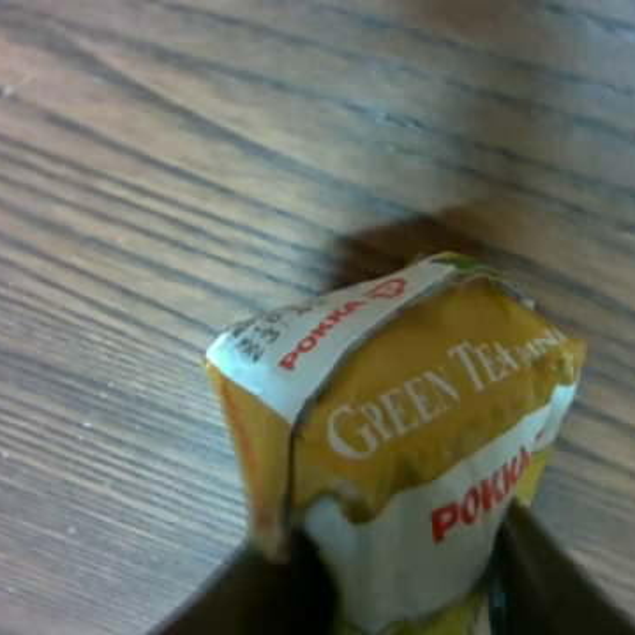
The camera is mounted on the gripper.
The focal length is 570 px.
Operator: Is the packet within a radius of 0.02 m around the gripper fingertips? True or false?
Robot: False
